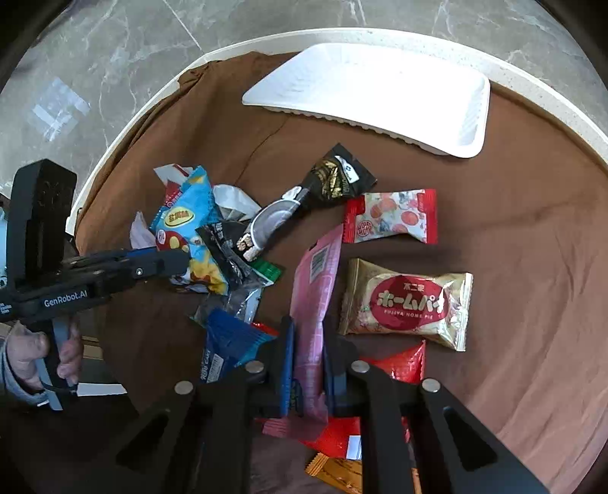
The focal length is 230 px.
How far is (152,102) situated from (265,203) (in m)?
0.526

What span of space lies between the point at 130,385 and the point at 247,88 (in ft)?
1.447

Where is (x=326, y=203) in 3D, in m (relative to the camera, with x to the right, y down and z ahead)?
(0.015, -0.042, 0.161)

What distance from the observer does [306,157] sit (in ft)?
0.637

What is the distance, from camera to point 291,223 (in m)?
0.172

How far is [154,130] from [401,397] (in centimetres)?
56.6

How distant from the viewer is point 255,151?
21.8cm

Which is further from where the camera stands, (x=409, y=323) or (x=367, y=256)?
(x=367, y=256)

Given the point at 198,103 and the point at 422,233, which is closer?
the point at 422,233

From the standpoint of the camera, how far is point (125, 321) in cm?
19.4

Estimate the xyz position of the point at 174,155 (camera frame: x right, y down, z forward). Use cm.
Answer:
(-19.0, -15.5, 27.2)

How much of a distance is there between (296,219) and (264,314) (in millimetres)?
74

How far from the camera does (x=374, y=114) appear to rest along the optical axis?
183 mm

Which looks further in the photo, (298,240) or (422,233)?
(298,240)

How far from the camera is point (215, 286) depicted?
152 mm

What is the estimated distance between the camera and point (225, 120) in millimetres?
265

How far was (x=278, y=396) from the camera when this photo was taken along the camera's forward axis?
0.223ft

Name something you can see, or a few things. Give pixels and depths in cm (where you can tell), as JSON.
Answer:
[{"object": "white tray", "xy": [380, 94], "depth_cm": 19.3}, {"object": "red-and-white packet", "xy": [392, 216], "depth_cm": 14.4}, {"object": "long pink packet", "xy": [319, 273]}, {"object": "gold packet", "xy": [410, 304]}, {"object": "black packet", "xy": [330, 182], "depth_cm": 15.3}]
